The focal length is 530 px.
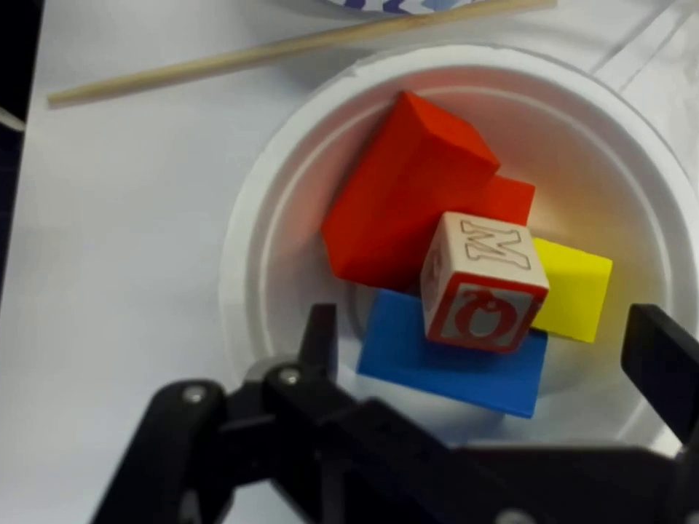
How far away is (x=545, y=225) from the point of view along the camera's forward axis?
0.214 meters

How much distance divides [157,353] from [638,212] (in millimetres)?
188

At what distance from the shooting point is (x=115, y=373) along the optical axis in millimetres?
213

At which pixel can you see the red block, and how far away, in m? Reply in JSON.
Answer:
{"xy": [407, 204], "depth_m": 0.170}

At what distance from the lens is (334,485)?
9.7 centimetres

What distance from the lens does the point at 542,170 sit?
0.202 m

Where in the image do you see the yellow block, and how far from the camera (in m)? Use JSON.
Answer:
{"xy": [574, 290], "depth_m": 0.184}

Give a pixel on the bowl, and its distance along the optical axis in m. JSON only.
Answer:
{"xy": [244, 277], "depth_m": 0.155}

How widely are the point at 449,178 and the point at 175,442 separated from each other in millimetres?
111

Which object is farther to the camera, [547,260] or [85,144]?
[85,144]

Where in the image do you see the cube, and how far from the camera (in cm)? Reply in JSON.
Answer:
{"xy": [483, 284], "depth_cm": 15.3}

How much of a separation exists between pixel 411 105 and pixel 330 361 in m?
0.085

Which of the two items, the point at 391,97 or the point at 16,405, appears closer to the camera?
the point at 391,97

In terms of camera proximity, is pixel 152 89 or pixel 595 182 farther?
pixel 152 89

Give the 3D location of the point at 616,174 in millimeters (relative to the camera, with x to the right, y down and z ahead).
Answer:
(94, -31, 184)

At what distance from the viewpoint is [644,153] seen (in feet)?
0.571

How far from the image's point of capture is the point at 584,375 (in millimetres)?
196

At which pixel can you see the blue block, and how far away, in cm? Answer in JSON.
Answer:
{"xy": [451, 371], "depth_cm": 18.0}

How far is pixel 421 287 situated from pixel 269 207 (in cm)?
5.9

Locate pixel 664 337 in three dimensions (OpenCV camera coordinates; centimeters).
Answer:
(8.1, 1.9, 13.3)

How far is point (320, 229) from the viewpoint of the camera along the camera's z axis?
0.193 metres

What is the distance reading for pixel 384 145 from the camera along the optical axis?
0.174 metres
